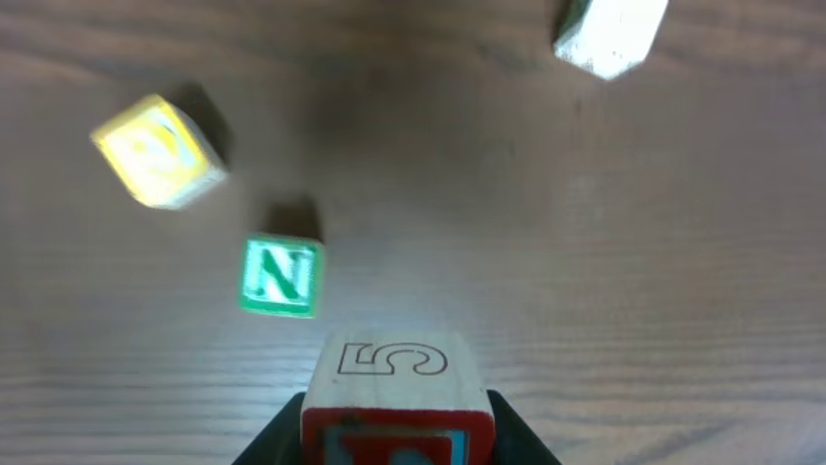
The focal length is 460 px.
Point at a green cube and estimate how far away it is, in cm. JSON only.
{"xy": [285, 260], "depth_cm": 18.0}
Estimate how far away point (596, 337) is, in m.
0.226
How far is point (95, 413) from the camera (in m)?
0.205
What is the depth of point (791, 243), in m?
0.232
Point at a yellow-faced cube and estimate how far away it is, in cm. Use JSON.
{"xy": [151, 142], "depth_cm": 17.2}
